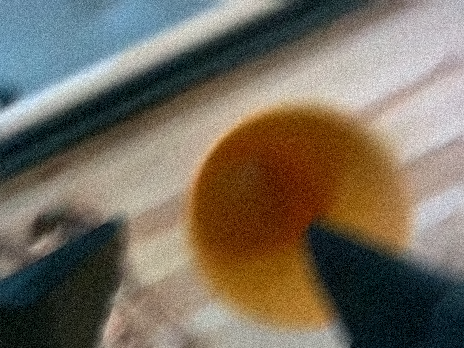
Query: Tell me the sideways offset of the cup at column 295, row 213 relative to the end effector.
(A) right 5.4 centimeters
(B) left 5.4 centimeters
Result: (A) right 5.4 centimeters
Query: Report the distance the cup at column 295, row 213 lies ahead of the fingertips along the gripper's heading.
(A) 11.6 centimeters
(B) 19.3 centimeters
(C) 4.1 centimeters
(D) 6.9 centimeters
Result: (D) 6.9 centimeters
